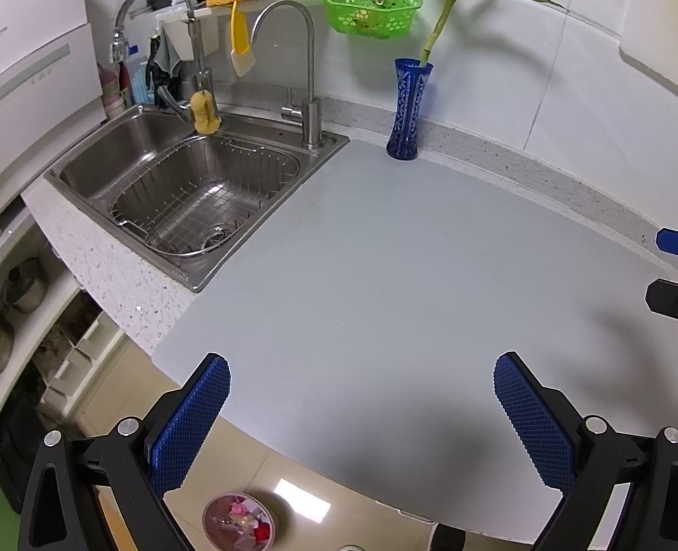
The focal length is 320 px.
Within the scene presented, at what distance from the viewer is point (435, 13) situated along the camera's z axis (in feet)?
1.187

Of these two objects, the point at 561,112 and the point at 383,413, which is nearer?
the point at 383,413

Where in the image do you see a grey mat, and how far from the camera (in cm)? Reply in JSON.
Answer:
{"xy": [411, 255], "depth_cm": 39.3}

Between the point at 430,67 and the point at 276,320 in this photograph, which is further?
the point at 430,67

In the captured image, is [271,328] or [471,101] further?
[471,101]

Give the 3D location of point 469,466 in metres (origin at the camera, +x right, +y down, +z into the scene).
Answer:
(0.116, 0.178, 0.238)

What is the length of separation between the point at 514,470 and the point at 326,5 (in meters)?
0.630

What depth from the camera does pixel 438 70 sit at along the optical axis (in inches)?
17.19

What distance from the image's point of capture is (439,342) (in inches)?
12.54

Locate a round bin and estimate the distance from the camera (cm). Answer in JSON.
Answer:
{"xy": [239, 524], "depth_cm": 75.0}

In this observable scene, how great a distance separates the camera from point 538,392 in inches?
2.94

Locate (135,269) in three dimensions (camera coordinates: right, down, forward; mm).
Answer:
(-281, -7, 374)

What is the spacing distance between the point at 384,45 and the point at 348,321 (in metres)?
0.467

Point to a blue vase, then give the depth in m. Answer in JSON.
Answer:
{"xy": [407, 109], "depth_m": 0.453}

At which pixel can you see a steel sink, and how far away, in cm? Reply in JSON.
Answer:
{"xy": [193, 192], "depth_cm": 65.4}

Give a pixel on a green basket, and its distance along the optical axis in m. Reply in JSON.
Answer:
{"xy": [370, 11], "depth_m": 0.332}

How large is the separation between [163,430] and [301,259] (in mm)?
326

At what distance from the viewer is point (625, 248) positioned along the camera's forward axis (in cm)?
40.9

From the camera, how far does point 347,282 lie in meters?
0.365

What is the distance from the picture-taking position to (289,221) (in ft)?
1.399

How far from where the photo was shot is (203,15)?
36.4cm

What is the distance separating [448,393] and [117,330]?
4.371 feet
